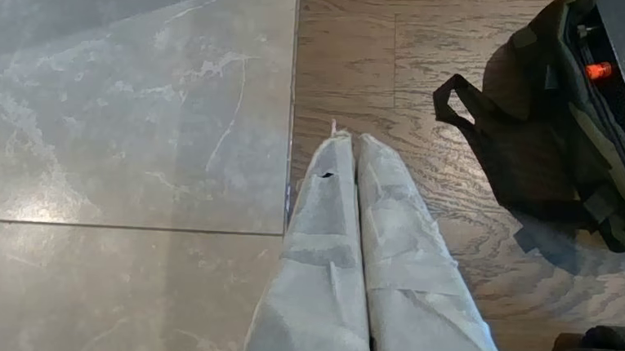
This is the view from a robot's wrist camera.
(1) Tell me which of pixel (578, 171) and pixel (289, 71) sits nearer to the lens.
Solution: Pixel (578, 171) is closer.
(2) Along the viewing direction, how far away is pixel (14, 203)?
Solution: Around 0.626 m.
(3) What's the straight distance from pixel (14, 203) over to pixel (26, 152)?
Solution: My estimate is 0.063 m.
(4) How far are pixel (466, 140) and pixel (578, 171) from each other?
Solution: That's roughly 0.135 m.
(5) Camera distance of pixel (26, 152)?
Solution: Close to 0.637 m.
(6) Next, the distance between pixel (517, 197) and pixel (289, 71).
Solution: Roughly 0.309 m in a straight line.
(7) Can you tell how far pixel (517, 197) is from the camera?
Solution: 0.629 m.
